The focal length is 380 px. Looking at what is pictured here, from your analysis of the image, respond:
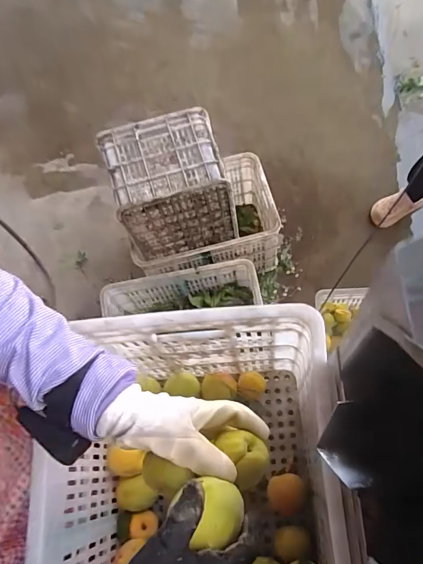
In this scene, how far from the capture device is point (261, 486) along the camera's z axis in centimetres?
61.9

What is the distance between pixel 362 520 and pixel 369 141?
2060mm

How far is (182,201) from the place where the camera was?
49.97 inches

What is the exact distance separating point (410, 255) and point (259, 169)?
4.825 feet

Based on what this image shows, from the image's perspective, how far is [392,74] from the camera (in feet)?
7.040

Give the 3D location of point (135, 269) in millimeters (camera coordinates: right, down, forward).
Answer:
(-314, -32, 1825)

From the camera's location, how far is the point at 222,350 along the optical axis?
60.7 centimetres

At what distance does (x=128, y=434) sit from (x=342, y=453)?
20.9cm

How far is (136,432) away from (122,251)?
59.39 inches

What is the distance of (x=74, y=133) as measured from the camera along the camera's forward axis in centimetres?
217.9

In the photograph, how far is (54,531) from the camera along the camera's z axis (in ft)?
1.463

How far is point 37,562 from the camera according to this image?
1.357ft

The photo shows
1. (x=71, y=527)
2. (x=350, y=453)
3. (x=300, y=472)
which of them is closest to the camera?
(x=350, y=453)

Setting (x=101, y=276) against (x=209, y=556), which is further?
(x=101, y=276)

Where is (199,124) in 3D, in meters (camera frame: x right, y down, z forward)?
(-0.015, -0.468, 1.344)

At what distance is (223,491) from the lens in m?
0.328

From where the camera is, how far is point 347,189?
2020 mm

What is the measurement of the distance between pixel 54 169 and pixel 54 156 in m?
0.070

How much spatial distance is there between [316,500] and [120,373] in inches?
14.80

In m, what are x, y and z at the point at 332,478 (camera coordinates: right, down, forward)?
(0.146, 0.236, 0.408)

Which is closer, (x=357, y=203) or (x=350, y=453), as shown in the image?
(x=350, y=453)

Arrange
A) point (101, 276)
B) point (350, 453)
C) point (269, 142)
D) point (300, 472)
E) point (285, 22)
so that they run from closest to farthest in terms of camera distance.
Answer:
point (350, 453)
point (300, 472)
point (101, 276)
point (269, 142)
point (285, 22)
